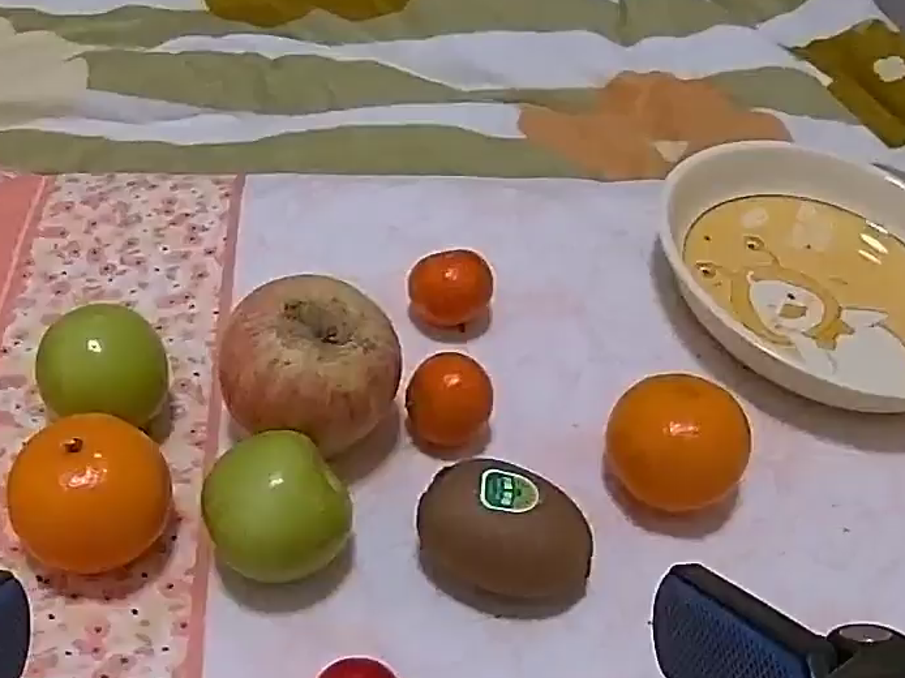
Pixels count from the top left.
Question: teleop here, will the red apple at (309, 353) fit between the pads at 5.4 cm open?
Answer: no

Question: teleop here, will the kiwi at (498, 531) fit between the pads at 8.7 cm open?
Answer: yes

Question: I need to know which is nearer the camera, the cream duck bowl at (816, 266) or the red apple at (309, 353).
Answer: the red apple

Question: How far off is the kiwi at (498, 531) from whoever took this picture in centimetres?
Answer: 33.0 cm

